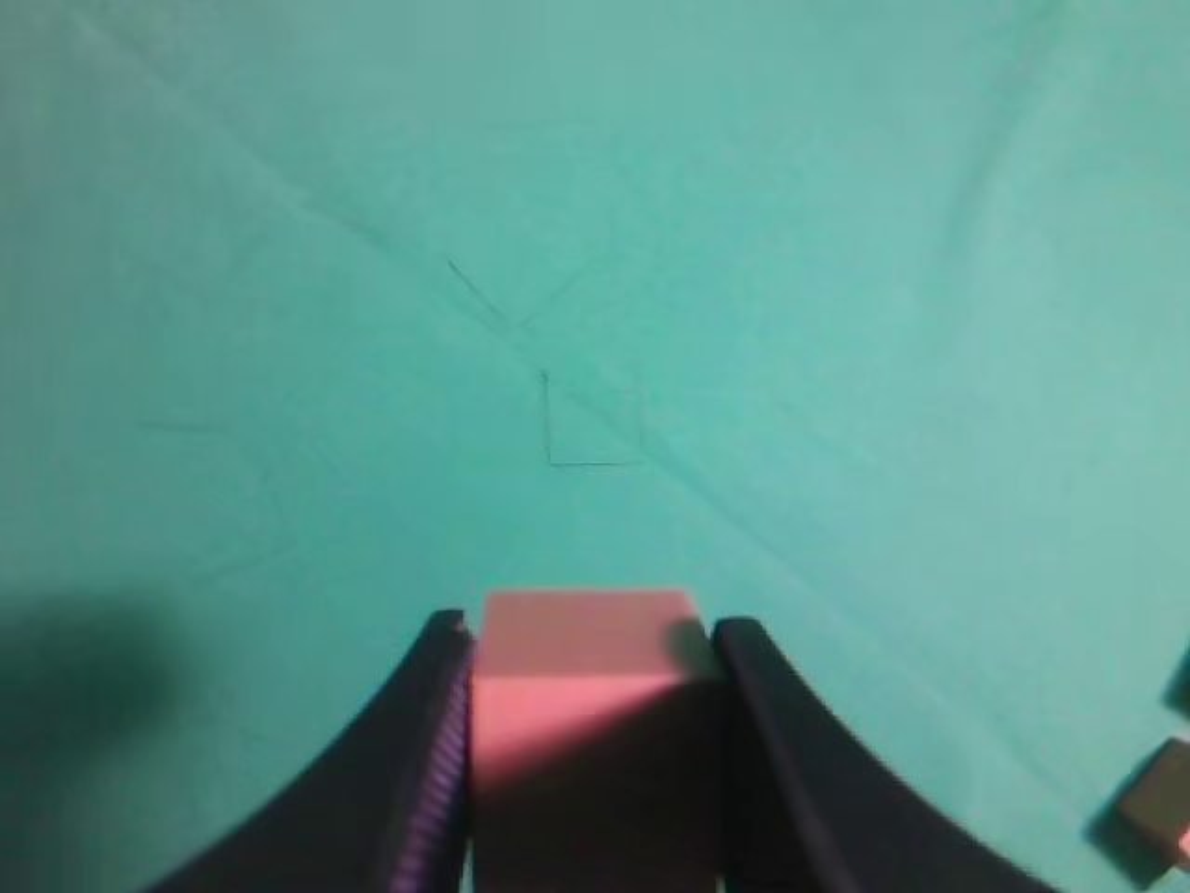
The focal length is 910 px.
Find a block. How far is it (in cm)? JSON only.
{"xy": [597, 683], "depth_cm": 10.4}
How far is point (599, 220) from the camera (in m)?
0.281
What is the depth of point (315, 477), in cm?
27.1
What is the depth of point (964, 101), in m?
0.296
